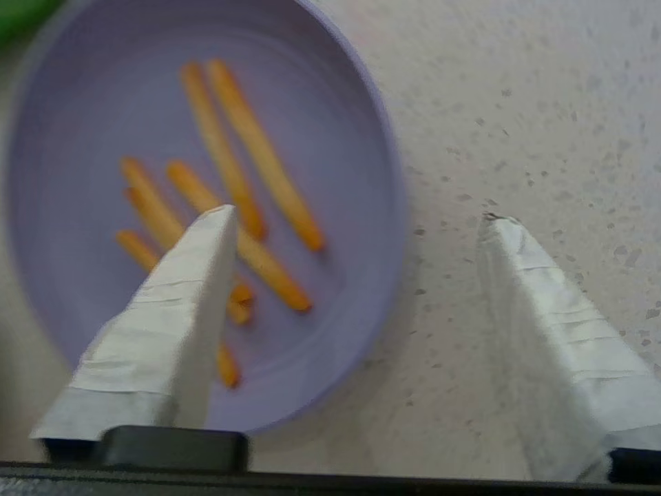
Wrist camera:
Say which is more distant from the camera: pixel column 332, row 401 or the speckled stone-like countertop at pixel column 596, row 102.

Pixel column 332, row 401 is the farther one.

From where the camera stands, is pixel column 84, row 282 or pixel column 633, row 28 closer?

I'd say pixel column 633, row 28.

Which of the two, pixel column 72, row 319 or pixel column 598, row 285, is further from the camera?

That's pixel column 72, row 319.

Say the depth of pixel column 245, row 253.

8 inches, roughly.

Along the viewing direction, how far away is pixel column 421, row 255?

About 8 inches.

